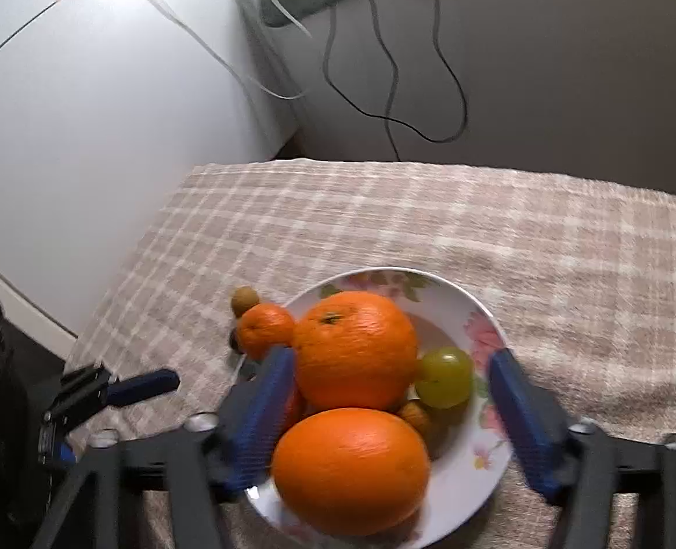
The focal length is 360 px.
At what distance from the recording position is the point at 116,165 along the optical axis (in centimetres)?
45.9

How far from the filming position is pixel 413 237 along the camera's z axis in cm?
28.5

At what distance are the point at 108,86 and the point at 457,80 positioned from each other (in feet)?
1.823

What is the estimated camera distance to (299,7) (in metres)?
0.489

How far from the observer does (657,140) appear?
36.4 cm

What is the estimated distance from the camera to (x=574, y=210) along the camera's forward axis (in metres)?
0.234

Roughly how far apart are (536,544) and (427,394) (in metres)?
0.109

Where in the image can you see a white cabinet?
(67, 137)

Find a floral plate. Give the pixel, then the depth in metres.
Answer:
(464, 320), 0.197 metres

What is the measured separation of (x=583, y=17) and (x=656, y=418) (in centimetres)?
48.3

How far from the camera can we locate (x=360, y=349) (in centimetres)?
17.5

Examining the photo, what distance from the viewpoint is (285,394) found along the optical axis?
0.103 m

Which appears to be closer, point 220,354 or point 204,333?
point 220,354

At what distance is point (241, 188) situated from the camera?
439 millimetres

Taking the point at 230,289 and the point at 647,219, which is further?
the point at 230,289

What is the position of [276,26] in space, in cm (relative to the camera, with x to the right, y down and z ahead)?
(-13.1, -45.4, 54.4)

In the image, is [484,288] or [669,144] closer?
[484,288]

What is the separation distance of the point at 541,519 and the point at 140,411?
33.6 centimetres

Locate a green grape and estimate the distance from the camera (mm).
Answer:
(444, 376), 169 mm

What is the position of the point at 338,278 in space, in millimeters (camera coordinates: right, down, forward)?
(0, 3, 247)
